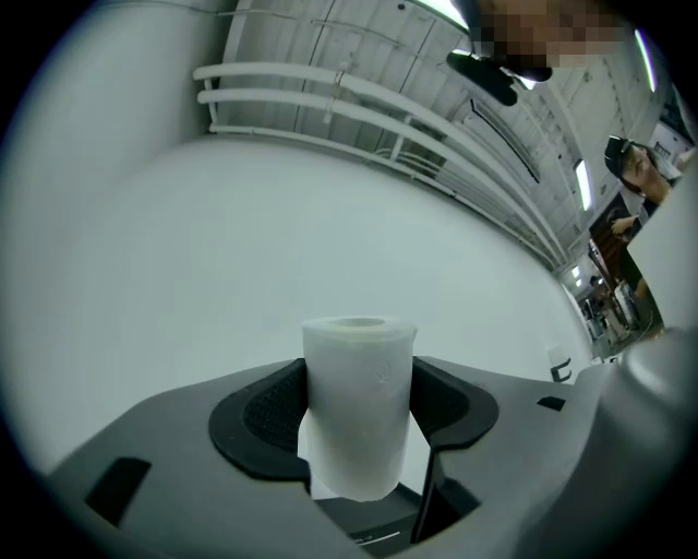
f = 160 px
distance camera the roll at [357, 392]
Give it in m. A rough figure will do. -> 0.08 m
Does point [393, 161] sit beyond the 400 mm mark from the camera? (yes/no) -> yes
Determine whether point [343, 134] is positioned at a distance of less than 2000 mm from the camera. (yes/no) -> yes
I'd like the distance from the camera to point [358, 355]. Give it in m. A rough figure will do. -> 0.08 m
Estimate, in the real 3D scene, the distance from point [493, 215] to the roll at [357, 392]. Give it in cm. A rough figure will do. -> 210 cm
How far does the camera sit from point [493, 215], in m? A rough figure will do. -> 1.36 m
